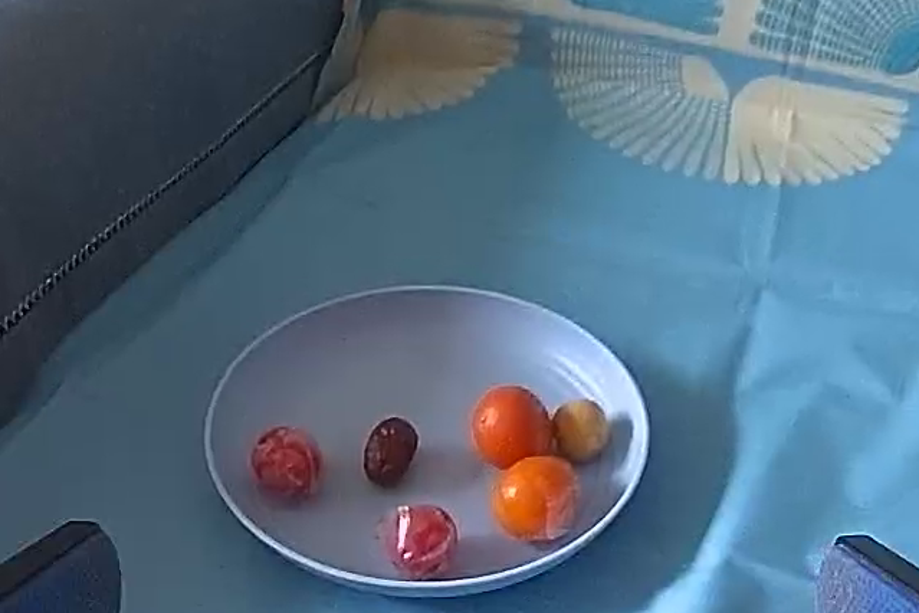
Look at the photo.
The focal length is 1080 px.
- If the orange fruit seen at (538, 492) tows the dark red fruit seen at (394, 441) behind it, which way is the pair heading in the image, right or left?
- Right
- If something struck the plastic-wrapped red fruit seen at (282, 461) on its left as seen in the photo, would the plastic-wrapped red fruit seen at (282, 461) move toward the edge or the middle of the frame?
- The middle
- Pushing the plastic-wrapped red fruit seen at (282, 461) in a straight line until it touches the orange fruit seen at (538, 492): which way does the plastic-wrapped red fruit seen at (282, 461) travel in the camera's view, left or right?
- Right
